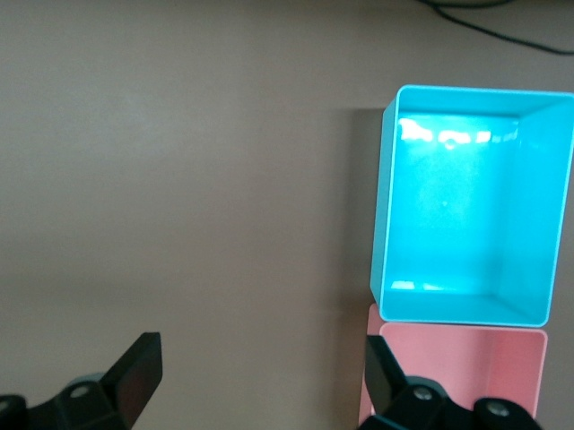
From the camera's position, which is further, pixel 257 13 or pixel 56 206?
pixel 56 206

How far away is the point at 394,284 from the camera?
0.590 m

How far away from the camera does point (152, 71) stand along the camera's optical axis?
1.788ft

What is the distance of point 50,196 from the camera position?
56.9 cm

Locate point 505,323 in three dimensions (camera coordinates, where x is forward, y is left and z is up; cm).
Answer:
(49.0, -30.8, -15.4)

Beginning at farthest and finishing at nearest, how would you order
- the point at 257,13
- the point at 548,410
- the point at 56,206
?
the point at 548,410 > the point at 56,206 > the point at 257,13

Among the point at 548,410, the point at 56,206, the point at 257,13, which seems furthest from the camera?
the point at 548,410

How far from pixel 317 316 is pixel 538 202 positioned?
0.384 m

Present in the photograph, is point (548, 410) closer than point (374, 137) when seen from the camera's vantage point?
No

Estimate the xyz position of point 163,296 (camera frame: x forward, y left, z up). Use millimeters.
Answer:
(591, 215, -138)

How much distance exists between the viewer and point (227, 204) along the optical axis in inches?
22.50

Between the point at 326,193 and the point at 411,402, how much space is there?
0.478 meters

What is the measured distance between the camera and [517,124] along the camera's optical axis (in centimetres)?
55.3

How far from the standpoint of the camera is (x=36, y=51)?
0.542 m

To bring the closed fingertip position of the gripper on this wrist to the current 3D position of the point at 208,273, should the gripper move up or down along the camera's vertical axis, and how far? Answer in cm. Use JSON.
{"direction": "down", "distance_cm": 3.7}

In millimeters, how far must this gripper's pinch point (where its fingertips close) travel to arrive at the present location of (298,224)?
415

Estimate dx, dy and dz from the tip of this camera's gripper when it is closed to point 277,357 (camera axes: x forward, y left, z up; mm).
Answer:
(441, 10, -188)

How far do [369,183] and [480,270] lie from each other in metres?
0.244

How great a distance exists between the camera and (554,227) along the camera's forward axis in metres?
0.476

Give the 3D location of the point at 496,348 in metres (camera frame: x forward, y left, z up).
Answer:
(0.596, -0.359, -0.229)

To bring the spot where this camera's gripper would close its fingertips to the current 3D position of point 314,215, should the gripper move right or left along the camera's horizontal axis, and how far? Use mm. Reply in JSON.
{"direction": "right", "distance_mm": 52}

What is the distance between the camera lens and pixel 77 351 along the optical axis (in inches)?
23.75

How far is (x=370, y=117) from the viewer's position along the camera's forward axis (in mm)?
554

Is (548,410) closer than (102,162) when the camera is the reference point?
No

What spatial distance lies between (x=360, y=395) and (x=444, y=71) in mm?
565

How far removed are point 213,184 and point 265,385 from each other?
365 millimetres

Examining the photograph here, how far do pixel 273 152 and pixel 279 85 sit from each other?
0.347 feet
